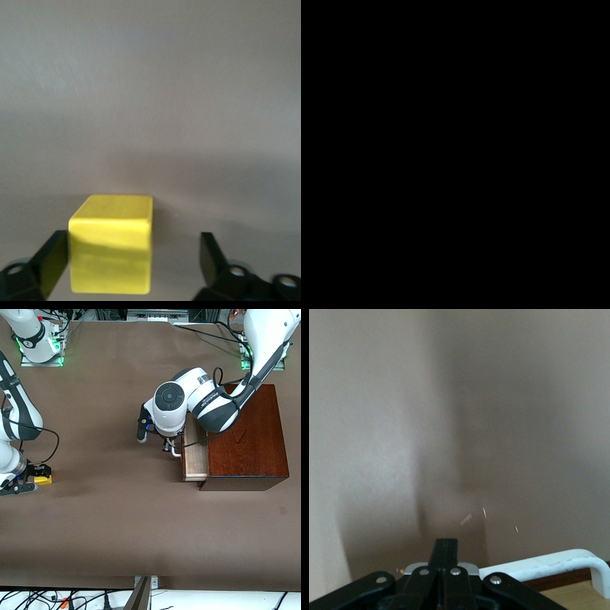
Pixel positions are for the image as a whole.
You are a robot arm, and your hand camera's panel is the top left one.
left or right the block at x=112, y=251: Left.
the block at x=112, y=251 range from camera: 14.4 centimetres.
